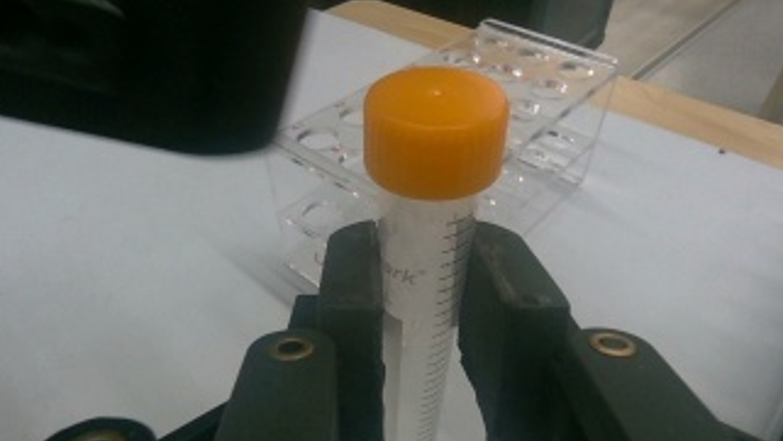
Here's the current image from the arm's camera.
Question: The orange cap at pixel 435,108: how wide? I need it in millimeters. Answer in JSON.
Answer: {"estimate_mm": 17}

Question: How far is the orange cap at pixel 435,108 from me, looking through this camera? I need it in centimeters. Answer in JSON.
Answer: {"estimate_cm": 6.4}

